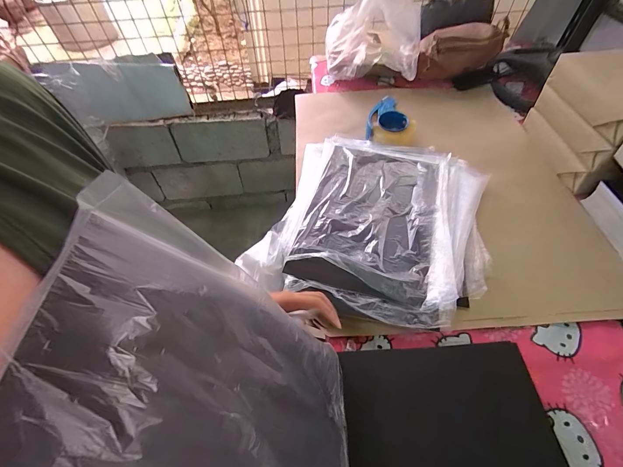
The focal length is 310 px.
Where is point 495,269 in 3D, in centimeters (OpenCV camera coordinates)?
(35.5, 6.9, 59.1)

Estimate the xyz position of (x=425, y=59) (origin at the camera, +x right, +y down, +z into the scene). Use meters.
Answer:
(0.343, -0.525, 0.926)

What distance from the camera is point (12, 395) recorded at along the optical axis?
133mm

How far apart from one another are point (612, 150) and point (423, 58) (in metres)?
0.558

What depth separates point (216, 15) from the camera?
1039 mm

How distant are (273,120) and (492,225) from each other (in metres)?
0.965

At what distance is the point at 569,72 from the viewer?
0.701 metres

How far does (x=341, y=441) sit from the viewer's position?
38.8 centimetres

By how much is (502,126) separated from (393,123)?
30.8 centimetres

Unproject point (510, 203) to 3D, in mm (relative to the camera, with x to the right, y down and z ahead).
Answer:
(451, -68, 694)

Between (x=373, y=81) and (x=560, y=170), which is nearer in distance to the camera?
(x=560, y=170)

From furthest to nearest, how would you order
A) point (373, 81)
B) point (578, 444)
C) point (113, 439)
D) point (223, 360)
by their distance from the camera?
point (373, 81)
point (578, 444)
point (223, 360)
point (113, 439)

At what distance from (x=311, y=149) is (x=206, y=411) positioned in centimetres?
64.9

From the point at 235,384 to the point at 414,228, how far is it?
457 mm

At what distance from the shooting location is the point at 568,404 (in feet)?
1.467

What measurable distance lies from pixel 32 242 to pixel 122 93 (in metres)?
1.245

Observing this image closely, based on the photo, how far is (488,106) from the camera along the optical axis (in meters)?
0.898

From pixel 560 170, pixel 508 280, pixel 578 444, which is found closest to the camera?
pixel 578 444

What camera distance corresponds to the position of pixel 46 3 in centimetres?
95.1

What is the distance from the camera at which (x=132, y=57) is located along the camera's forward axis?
3.528 feet

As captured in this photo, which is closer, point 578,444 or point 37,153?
point 37,153

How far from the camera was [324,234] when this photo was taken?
23.60 inches
